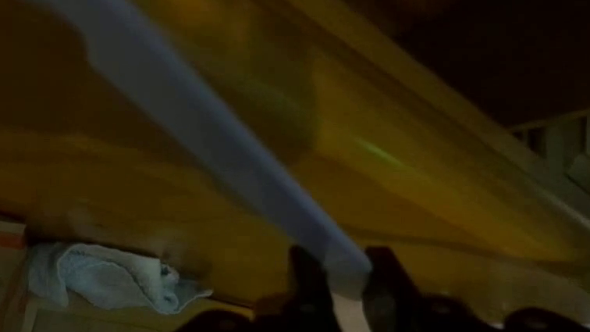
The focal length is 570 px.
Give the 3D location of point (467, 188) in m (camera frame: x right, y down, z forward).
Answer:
(0.077, 0.011, 0.265)

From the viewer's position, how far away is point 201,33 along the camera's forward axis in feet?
0.568

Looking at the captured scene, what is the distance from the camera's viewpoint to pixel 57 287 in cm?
40.8

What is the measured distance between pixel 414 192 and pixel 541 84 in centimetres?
21.8

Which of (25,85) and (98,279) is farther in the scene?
(98,279)

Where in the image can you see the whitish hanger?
(205, 123)

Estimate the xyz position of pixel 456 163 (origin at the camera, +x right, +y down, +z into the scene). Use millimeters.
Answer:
(71, -1, 263)

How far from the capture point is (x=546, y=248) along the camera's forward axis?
12.29 inches

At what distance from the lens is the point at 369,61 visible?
0.277 meters

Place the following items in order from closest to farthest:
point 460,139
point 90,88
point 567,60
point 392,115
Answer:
1. point 90,88
2. point 392,115
3. point 460,139
4. point 567,60

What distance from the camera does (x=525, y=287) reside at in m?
0.364

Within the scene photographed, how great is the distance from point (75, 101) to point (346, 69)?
0.329 ft

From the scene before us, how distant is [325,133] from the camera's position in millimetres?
207

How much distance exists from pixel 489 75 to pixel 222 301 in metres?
0.312

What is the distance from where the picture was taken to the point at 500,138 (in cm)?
37.7

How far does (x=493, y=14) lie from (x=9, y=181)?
36.6 cm

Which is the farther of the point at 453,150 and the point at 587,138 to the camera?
the point at 587,138

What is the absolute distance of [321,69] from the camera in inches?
8.26
